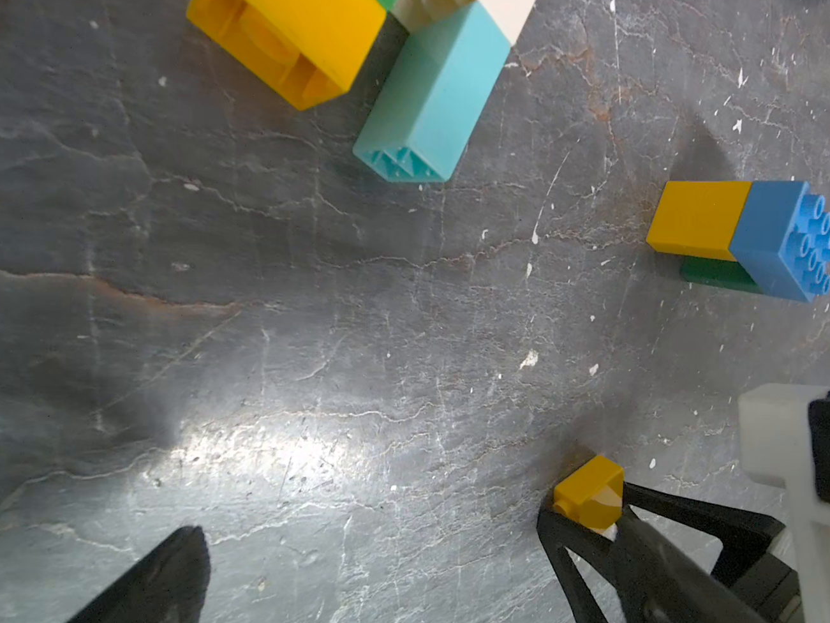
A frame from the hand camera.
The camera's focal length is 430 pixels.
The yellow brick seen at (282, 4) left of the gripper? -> yep
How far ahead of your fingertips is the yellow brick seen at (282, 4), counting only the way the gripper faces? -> 0.036 m
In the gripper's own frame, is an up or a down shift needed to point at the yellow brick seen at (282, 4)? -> up
